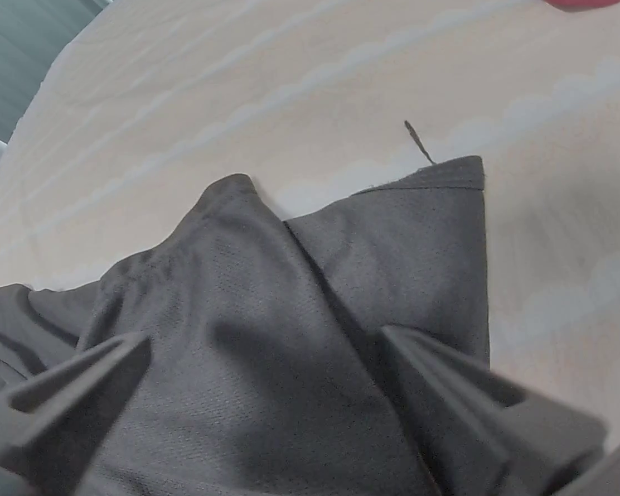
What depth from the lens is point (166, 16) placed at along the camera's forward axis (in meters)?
0.308

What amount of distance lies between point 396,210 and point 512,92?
85 mm

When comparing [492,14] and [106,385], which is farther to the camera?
[492,14]

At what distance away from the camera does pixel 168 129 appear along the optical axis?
203 millimetres

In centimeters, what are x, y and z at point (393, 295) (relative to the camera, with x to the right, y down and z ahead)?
(2.9, 1.7, 10.2)

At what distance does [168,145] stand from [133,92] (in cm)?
14.6

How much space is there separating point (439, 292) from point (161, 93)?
0.279 metres

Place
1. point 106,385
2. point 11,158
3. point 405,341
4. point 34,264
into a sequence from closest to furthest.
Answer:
1. point 106,385
2. point 405,341
3. point 34,264
4. point 11,158

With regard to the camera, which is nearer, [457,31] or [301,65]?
[457,31]

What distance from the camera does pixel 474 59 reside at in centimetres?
12.2

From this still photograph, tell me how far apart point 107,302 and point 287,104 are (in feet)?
0.551

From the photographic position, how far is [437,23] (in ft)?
0.441

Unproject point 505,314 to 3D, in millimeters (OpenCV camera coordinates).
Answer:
(71, 26, 98)

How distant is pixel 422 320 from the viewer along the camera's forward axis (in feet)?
0.324

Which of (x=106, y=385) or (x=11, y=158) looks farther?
(x=11, y=158)

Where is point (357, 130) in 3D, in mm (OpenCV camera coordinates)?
(25, -58, 138)

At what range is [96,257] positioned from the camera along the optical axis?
193 mm

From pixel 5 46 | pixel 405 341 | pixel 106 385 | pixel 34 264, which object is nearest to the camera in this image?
pixel 106 385

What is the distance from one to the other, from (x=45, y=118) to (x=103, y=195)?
1.684 ft

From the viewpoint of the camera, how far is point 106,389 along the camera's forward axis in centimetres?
7.6

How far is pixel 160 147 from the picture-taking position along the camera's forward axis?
0.200 metres

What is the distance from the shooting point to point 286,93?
0.163m

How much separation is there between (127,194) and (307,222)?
0.534 feet
